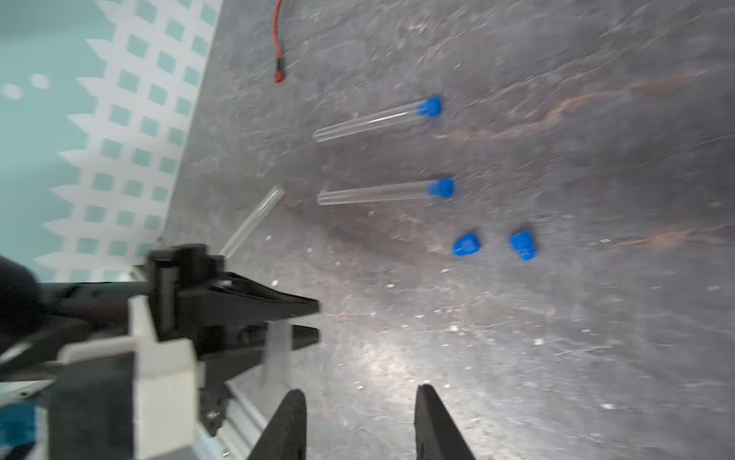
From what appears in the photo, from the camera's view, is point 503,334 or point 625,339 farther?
point 503,334

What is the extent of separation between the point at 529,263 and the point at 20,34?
738mm

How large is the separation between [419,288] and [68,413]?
25.0 centimetres

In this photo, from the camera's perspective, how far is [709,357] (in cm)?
19.5

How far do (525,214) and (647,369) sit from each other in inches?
4.84

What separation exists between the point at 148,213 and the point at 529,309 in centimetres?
72.2

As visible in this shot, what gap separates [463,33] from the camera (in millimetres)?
308

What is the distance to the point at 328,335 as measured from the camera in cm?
34.7

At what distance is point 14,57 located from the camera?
446 millimetres

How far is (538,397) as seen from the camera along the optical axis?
0.24 m

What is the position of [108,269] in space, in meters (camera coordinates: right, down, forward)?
(-0.530, 0.075, 0.607)

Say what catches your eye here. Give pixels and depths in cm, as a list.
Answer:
- loose stoppers [467, 247]: 26.8 cm
- bare tube [254, 219]: 44.2 cm

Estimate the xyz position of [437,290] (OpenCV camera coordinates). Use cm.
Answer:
(6.4, 5.2, 28.8)

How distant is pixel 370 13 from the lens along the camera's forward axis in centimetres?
37.4

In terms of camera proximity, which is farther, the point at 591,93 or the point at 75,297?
the point at 591,93

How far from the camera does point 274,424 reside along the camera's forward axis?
7.8 cm

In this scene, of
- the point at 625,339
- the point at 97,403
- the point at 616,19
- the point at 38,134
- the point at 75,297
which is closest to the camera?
the point at 97,403

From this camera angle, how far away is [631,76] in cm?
23.4
